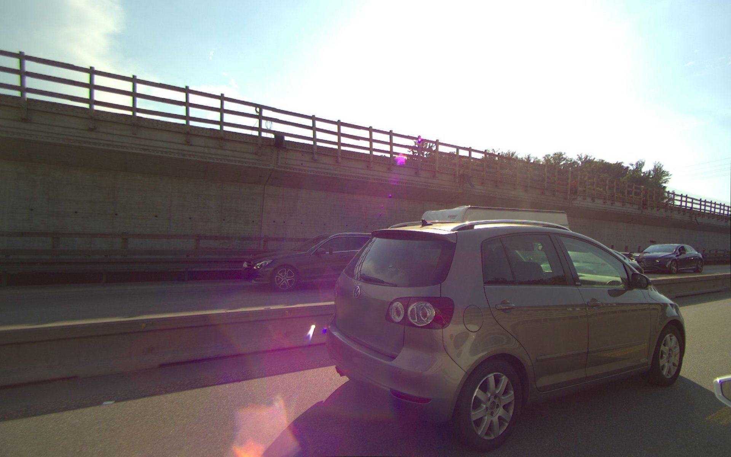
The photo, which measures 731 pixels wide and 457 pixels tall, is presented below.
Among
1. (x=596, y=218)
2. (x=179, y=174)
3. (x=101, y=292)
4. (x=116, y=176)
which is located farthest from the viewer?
(x=596, y=218)

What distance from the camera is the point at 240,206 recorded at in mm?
15163

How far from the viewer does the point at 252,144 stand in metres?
14.3

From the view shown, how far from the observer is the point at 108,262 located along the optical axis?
9.96 meters

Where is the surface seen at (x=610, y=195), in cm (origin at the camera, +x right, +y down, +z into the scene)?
(1793, -256, 2778)

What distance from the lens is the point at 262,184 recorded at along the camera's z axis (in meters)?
15.5

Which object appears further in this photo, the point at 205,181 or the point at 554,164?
the point at 554,164

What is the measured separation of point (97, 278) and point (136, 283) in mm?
1420

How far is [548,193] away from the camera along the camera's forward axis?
23957 mm

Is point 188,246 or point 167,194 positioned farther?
point 167,194

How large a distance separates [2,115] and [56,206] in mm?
2831

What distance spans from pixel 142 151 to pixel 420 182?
1186cm

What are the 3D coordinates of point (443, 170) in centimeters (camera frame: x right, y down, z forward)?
(385, -298, 1925)

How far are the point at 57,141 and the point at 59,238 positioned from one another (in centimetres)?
303

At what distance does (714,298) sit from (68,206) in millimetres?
18903

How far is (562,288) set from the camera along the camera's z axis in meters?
3.17

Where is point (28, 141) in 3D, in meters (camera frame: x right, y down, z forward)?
(-10.16, -2.58, 11.22)

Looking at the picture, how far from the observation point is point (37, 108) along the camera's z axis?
11164mm

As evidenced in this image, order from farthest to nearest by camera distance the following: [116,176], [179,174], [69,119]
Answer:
[179,174], [116,176], [69,119]

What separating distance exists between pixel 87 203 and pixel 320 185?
846cm

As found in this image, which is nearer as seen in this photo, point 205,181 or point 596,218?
point 205,181

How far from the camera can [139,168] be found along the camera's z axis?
13.2 meters

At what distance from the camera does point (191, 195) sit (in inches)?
559
